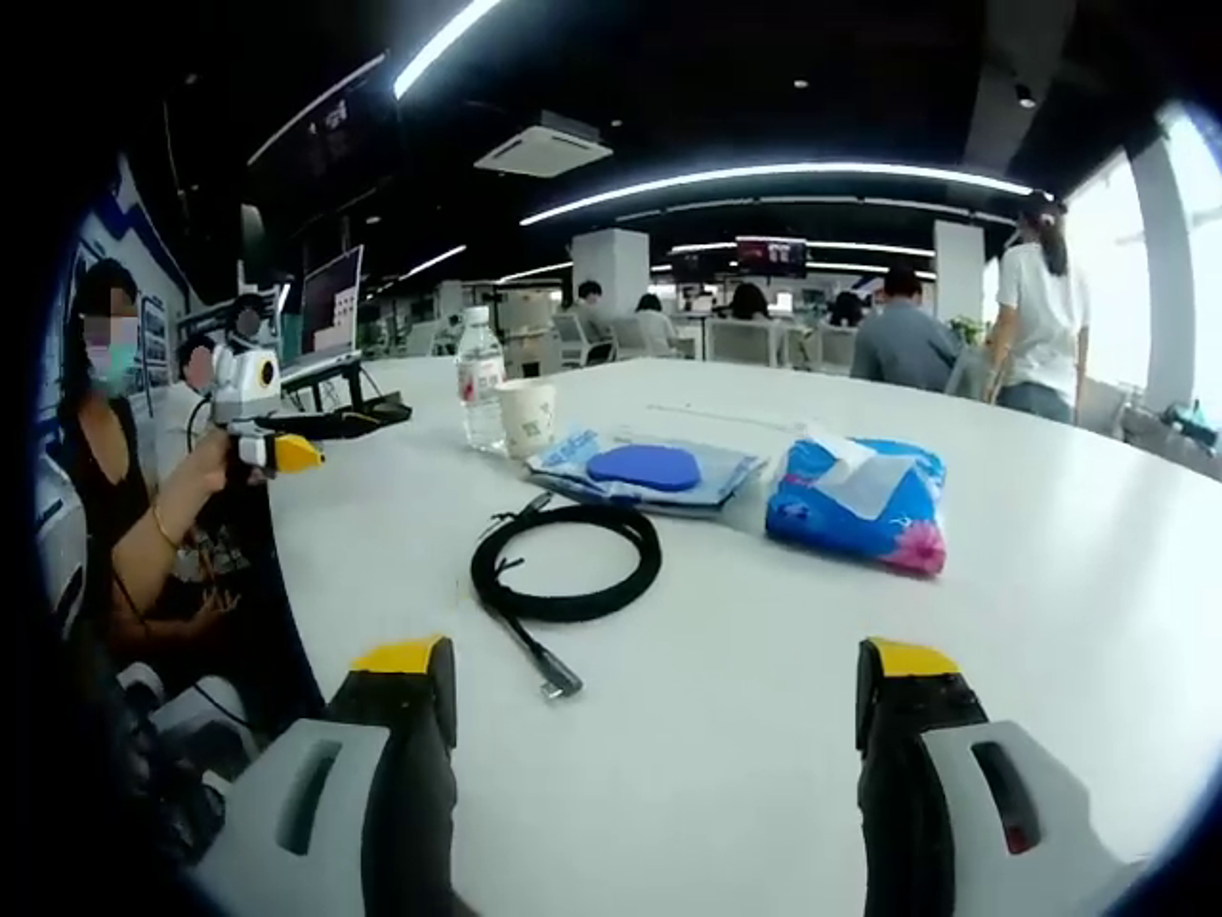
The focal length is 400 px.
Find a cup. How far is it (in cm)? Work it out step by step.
Location: (527, 400)
Endpoints: (504, 421), (553, 413)
Span in pixels = √((553 - 504)² + (421 - 413)²) = 50 px
True span ≈ 5.6 cm
Distance from the camera = focal length × true span / span in pixels = 400 × 5.6 / 50 = 44.8 cm
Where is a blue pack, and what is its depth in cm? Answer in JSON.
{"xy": [860, 497], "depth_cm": 24.1}
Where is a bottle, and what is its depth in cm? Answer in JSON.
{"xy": [482, 362], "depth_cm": 44.7}
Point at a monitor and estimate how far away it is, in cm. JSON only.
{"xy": [333, 287], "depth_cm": 67.3}
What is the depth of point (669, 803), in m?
0.110
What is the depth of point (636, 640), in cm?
19.7
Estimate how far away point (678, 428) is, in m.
0.550
